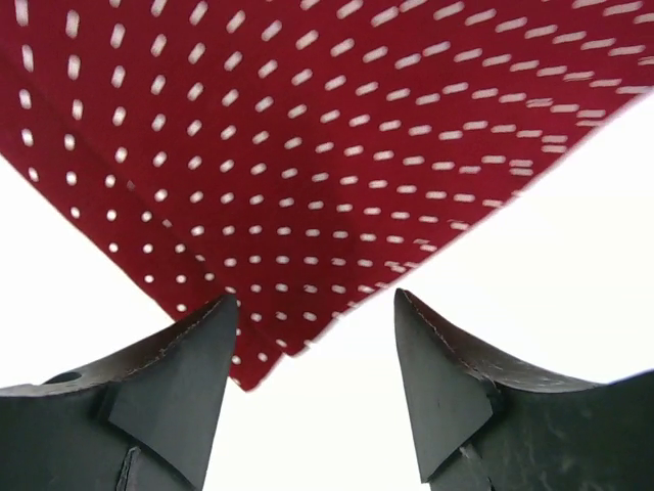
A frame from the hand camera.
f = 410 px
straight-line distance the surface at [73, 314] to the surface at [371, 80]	15.8 cm
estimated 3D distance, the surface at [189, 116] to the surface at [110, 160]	3.6 cm
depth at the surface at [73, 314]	17.4 cm
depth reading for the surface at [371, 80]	14.7 cm
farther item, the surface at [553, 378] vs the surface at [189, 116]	The surface at [189, 116]
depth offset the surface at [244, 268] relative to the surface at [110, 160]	2.6 cm
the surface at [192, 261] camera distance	17.5 cm
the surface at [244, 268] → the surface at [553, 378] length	13.4 cm
